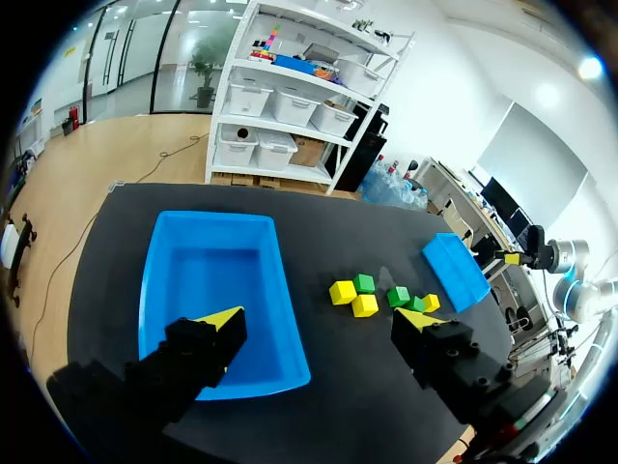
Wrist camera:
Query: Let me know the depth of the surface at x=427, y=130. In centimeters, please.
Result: Looks like 210 centimeters.
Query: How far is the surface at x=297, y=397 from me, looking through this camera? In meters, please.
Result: 0.20 meters from the camera.
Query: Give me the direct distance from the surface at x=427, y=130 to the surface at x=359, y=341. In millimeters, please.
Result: roughly 2738 millimeters
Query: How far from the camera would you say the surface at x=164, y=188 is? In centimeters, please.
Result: The depth is 33 centimeters.
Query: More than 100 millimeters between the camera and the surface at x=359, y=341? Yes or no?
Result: Yes
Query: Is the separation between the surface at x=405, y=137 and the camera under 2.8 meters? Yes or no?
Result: Yes
